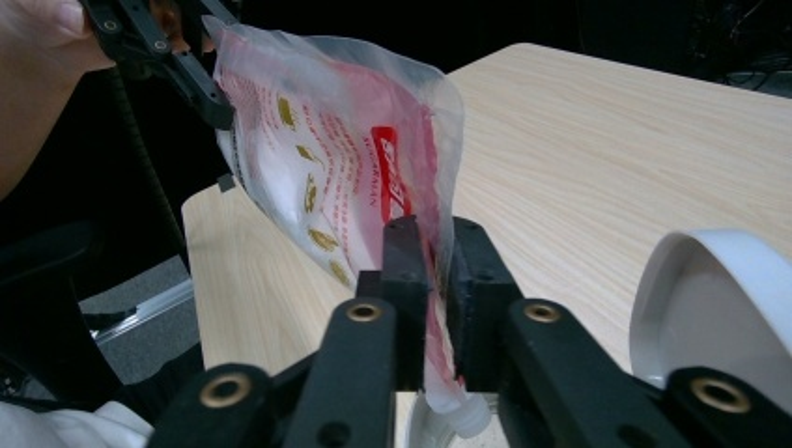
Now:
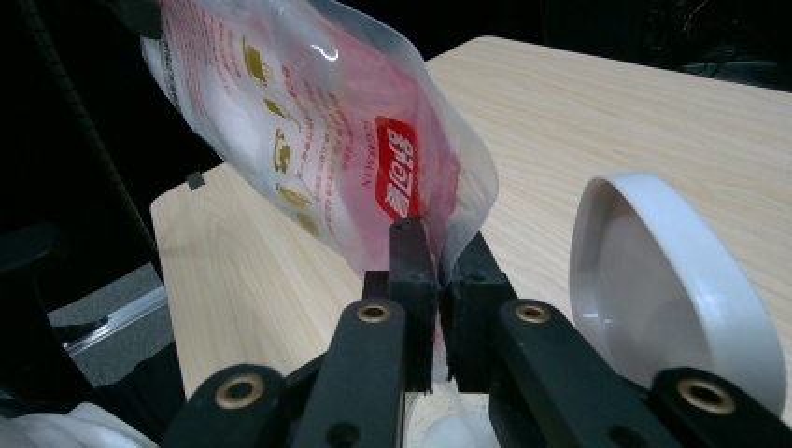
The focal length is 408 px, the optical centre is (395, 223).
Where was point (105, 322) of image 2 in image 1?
[134, 312]
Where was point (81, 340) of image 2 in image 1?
[110, 329]
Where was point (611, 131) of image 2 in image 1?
[658, 149]
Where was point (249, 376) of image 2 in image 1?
on the gripper
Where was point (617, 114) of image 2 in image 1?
[664, 131]
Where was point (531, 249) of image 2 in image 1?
[570, 273]
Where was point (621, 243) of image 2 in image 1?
[699, 301]
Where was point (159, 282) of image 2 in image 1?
[187, 276]
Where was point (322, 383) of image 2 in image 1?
on the gripper
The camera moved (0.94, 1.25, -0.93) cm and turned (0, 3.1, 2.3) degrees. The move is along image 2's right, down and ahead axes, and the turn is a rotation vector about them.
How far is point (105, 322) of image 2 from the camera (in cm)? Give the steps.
Match in image 1: (134, 312)
Lens distortion: small
Corrected for the turn = (134, 312) rotated by (0, -3.1, -2.3) degrees = (106, 327)
Parallax in y = 327 - 322 = 5 px, too small to triangulate
Depth by eye ≈ 127.4 cm
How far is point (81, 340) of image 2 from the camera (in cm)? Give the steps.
Match in image 1: (110, 329)
Lens distortion: small
Corrected for the turn = (110, 329) rotated by (0, -3.1, -2.3) degrees = (81, 346)
Parallax in y = 346 - 340 = 6 px, too small to triangulate
Depth by eye ≈ 123.8 cm
